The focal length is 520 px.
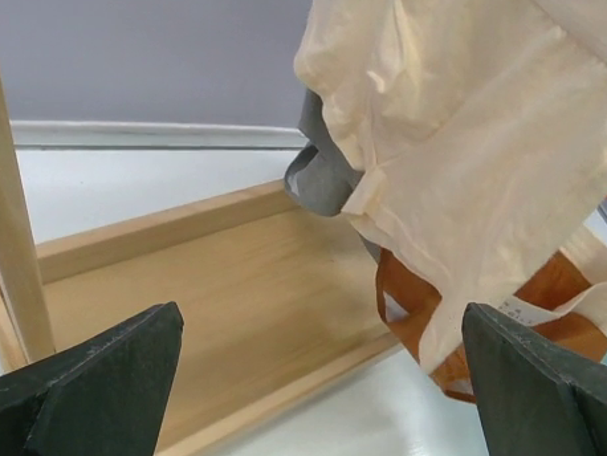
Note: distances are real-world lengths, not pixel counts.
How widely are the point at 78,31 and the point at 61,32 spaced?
0.017 m

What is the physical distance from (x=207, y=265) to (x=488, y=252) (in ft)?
1.232

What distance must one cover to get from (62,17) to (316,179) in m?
0.308

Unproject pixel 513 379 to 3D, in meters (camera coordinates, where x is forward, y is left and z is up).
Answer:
(0.104, -0.044, -0.032)

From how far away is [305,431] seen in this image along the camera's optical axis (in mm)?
502

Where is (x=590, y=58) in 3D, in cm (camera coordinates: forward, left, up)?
(22.5, -12.8, 7.6)

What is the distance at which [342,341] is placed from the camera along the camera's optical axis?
570 millimetres

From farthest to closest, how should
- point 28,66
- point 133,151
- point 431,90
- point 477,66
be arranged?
point 133,151 → point 28,66 → point 431,90 → point 477,66

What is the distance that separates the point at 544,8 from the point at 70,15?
48.0 cm

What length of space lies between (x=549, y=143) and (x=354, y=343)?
1.234 feet

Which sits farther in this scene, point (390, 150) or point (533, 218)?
point (390, 150)

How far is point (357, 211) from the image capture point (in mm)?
411

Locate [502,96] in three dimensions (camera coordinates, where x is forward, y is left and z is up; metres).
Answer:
(0.279, -0.109, 0.072)

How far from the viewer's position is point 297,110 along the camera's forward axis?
75.4 centimetres

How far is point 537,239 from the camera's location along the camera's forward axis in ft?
0.804

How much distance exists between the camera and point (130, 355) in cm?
11.8

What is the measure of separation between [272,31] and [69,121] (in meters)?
0.272

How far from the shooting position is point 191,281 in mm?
565

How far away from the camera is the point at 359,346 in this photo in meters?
0.521

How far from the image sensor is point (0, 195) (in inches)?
8.52

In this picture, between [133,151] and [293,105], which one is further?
[293,105]

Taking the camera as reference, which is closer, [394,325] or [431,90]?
[431,90]

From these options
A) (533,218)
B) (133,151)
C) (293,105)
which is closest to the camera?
(533,218)
